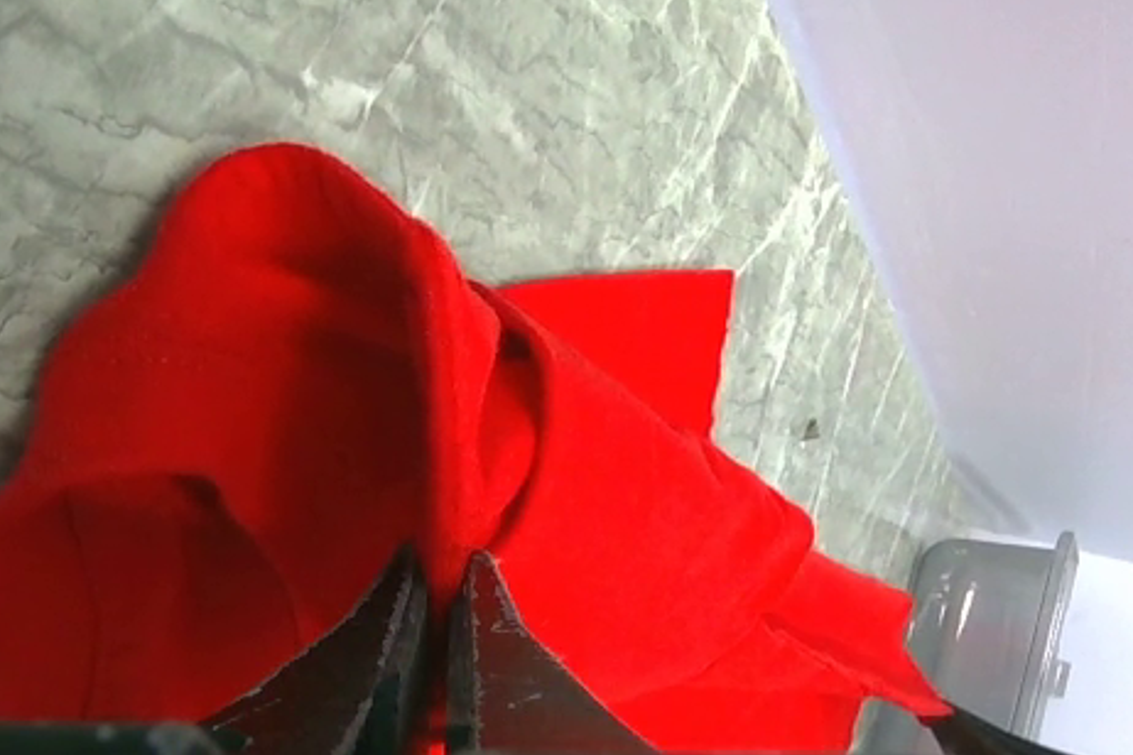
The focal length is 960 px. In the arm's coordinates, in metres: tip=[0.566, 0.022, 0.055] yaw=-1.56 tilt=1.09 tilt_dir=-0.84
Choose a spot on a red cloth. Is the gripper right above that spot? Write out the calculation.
Red cloth: pixel (297, 398)
Spot straight below the gripper: (354, 539)
Offset right in the picture ≈ -0.005 m
Offset up in the picture ≈ 0.024 m
Picture right, in the arm's axes = (cos(yaw), sin(yaw)) = (cos(-1.56), sin(-1.56)) = (0.011, -1.000)
Picture up, in the arm's axes = (-sin(yaw), cos(yaw)) = (1.000, 0.011)
Move = offset right * picture right + offset up * picture up = -0.005 * (0.011, -1.000) + 0.024 * (1.000, 0.011) = (0.024, 0.005) m
Target = tip + move = (0.566, 0.022) + (0.024, 0.005) = (0.590, 0.027) m
Distance to move = sqrt(0.024^2 + 0.005^2) = 0.025 m
Lined up (within 0.02 m)? 0.025 >= 0.02, so no
